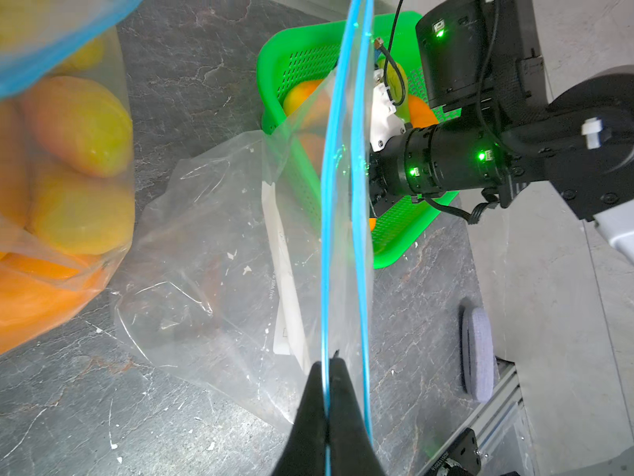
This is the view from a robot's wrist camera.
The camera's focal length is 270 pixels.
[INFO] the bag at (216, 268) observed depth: 30.6 centimeters
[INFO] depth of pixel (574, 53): 44.5 centimeters
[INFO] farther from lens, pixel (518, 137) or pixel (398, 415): pixel (398, 415)
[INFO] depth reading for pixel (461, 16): 16.8 centimeters
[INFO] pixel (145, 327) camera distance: 26.7 centimeters
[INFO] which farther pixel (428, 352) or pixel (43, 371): pixel (428, 352)
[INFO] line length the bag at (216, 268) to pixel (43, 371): 15.0 centimeters
